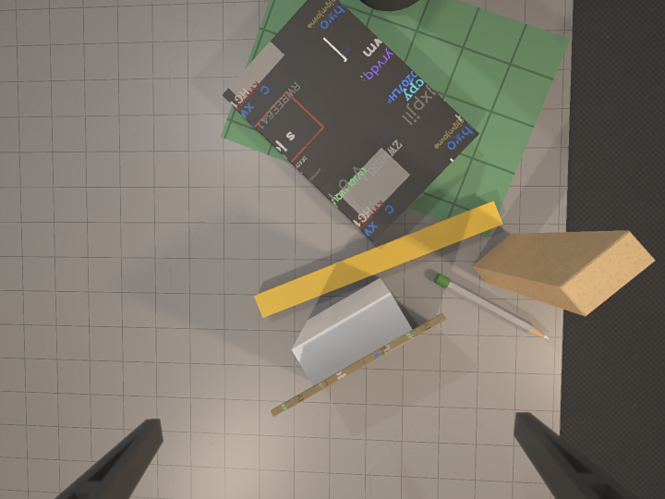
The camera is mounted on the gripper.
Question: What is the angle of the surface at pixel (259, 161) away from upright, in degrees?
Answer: 90°

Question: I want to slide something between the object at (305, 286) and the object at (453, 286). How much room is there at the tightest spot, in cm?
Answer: 2 centimeters

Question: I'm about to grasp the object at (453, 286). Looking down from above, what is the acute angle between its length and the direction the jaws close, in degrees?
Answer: 30°

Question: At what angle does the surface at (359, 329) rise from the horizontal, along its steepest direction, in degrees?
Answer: 0°

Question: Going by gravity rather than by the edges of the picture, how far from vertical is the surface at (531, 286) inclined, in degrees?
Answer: 0°

